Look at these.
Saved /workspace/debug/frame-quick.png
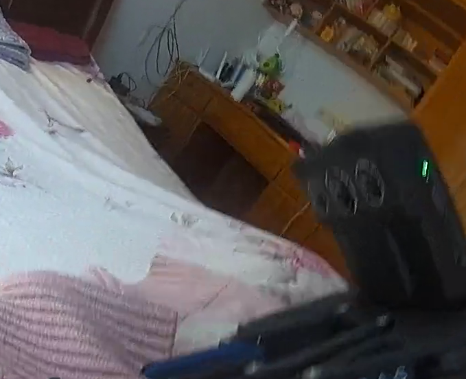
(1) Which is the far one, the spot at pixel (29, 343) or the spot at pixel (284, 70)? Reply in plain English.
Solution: From the camera's viewpoint, the farther of the spot at pixel (29, 343) and the spot at pixel (284, 70) is the spot at pixel (284, 70).
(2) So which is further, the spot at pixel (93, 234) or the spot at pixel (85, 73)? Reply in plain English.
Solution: From the camera's viewpoint, the farther of the spot at pixel (93, 234) and the spot at pixel (85, 73) is the spot at pixel (85, 73).
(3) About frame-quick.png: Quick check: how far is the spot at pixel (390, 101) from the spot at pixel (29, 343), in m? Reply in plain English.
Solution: The spot at pixel (390, 101) and the spot at pixel (29, 343) are 2.65 m apart.
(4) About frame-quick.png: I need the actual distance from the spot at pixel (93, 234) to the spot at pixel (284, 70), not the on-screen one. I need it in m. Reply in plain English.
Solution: The estimated distance from the spot at pixel (284, 70) to the spot at pixel (93, 234) is 2.51 m.
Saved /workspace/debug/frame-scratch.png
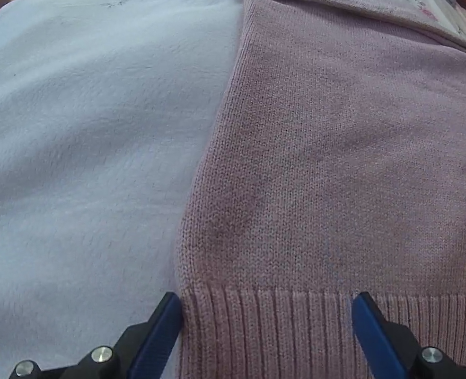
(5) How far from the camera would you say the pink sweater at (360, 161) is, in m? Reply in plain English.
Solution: Looking through the camera, the pink sweater at (360, 161) is about 0.17 m away.
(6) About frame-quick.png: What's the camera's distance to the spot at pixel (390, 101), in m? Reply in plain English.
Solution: The photo places the spot at pixel (390, 101) at a depth of 2.49 m.
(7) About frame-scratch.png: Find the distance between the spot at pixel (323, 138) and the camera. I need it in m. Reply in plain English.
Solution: The distance from the camera to the spot at pixel (323, 138) is 0.17 m.
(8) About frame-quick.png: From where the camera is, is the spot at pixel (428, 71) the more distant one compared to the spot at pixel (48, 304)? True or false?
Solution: True
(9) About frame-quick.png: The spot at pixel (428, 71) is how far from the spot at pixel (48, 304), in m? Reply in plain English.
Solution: The distance of the spot at pixel (48, 304) from the spot at pixel (428, 71) is about 2.56 m.
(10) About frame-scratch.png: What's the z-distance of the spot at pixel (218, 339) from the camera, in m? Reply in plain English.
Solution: The spot at pixel (218, 339) has a depth from the camera of 0.11 m.
